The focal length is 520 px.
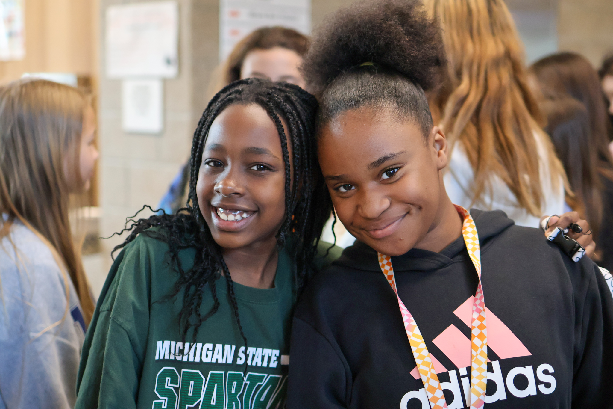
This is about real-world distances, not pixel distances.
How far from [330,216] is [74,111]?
37.6 inches

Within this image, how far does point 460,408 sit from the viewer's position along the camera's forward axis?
111 cm

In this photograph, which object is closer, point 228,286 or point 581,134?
point 228,286

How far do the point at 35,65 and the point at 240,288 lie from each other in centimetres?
294

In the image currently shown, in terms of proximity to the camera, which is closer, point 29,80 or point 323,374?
point 323,374

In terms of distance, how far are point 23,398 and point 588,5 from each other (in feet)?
15.3

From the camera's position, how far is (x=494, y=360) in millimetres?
1129

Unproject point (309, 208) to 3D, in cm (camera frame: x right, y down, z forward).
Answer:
(1, 1, 142)

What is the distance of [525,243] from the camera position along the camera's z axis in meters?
1.29

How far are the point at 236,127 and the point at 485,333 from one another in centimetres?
74

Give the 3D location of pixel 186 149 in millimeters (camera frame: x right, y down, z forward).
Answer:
(-683, -312, 2961)

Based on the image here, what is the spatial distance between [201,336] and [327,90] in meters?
0.68

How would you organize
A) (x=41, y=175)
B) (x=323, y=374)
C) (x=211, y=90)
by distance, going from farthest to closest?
(x=211, y=90) → (x=41, y=175) → (x=323, y=374)

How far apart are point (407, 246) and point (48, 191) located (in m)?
1.21

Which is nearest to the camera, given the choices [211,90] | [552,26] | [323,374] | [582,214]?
[323,374]

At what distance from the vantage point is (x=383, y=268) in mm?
1259

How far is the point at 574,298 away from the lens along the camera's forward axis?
1207 millimetres

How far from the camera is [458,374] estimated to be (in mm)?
1126

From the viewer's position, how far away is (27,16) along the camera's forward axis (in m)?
3.44

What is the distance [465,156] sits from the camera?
5.40 ft

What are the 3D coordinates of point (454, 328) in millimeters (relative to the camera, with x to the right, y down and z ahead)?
(333, 279, 1167)

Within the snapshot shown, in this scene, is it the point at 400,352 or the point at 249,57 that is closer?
the point at 400,352

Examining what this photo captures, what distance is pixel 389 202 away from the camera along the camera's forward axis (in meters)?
1.16
